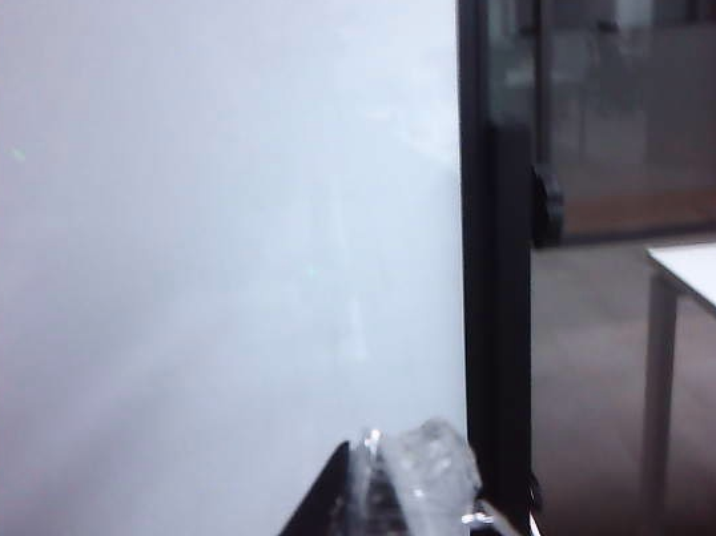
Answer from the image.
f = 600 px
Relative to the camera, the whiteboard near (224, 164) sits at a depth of 31.6 cm.
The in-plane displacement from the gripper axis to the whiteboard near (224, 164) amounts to 9.6 cm left and 6.1 cm down.
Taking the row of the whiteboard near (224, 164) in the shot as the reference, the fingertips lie below it.
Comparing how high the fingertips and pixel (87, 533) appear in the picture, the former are higher.
